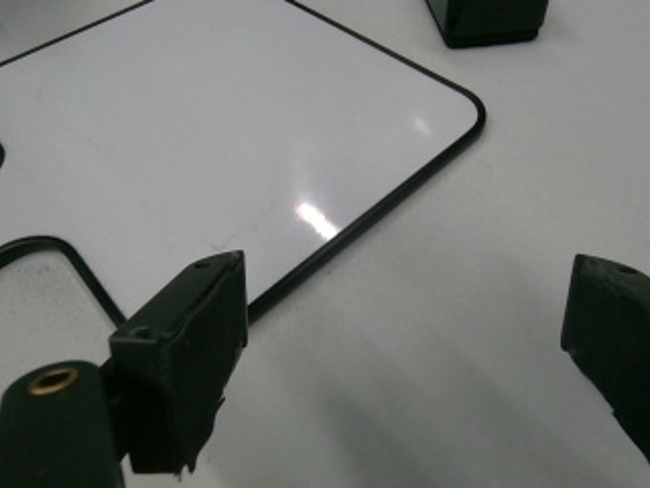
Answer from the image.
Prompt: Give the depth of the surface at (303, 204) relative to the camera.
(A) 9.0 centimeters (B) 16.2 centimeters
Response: B

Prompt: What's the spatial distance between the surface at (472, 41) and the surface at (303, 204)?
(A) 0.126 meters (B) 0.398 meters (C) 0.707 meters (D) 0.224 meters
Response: A

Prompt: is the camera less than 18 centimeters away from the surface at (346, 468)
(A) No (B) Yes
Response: B

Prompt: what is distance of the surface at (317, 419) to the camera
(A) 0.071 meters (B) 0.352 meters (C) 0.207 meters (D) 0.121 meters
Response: D

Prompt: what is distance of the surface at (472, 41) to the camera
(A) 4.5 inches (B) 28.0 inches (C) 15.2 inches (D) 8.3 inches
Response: D

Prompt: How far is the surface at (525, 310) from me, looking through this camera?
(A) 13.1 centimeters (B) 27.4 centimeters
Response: A

